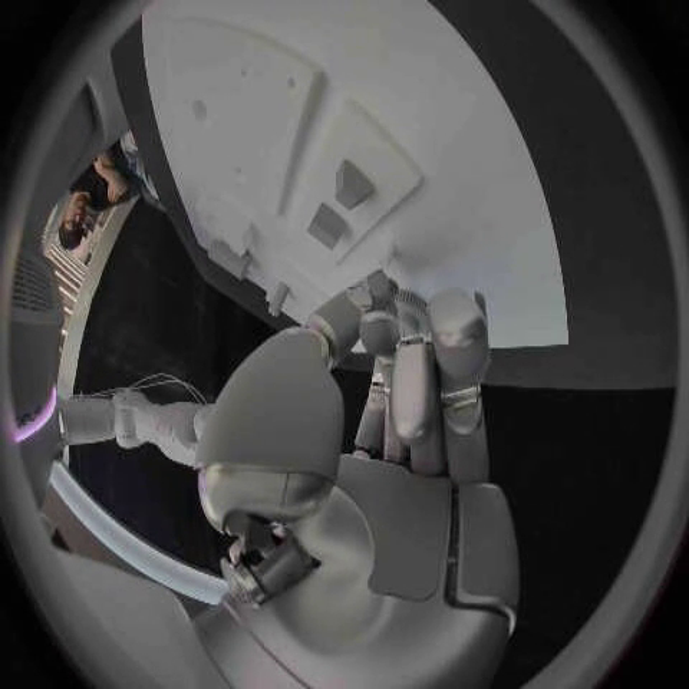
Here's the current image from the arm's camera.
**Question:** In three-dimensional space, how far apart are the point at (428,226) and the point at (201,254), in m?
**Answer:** ~0.51 metres

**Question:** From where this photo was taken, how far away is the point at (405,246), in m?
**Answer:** ~0.13 metres

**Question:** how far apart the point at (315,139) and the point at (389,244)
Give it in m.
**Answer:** ~0.07 metres

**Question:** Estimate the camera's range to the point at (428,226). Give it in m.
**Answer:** ~0.11 metres

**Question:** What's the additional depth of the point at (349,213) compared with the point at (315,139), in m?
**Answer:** ~0.03 metres

